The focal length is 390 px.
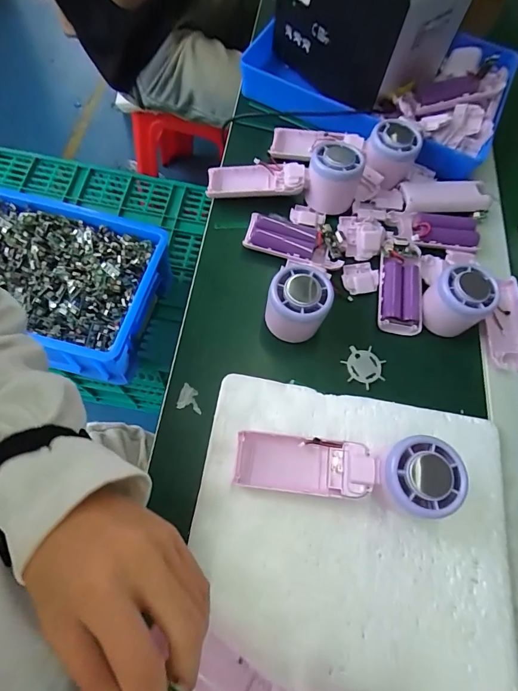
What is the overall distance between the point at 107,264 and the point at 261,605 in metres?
0.55

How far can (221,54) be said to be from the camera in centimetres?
69.0

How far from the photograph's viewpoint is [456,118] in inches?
17.55

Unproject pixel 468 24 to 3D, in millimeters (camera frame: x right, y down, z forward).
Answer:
(249, -382, 458)

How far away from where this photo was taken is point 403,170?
423 millimetres

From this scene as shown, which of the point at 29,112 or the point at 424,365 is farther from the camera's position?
the point at 29,112

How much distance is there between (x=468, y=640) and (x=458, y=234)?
368 millimetres

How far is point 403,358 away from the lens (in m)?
0.45

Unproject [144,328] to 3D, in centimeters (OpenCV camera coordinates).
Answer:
(-21.1, -3.1, 71.2)

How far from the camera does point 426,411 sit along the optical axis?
0.34m

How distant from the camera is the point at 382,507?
12.27 inches

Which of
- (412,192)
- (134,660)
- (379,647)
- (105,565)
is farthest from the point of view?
(412,192)

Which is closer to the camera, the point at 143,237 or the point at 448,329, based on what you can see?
the point at 448,329

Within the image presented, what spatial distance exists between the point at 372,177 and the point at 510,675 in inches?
17.71

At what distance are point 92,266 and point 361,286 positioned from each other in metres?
0.46

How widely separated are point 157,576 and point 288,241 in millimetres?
311

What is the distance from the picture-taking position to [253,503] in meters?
0.31

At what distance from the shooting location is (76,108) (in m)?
1.36

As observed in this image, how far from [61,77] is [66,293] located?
1.18 metres

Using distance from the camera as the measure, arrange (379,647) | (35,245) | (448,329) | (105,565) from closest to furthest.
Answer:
1. (105,565)
2. (379,647)
3. (448,329)
4. (35,245)

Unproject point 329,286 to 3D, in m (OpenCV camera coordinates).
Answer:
(0.062, -0.052, 0.339)

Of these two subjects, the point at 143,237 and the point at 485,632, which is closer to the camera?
the point at 485,632

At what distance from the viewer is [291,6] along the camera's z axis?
42.9 centimetres
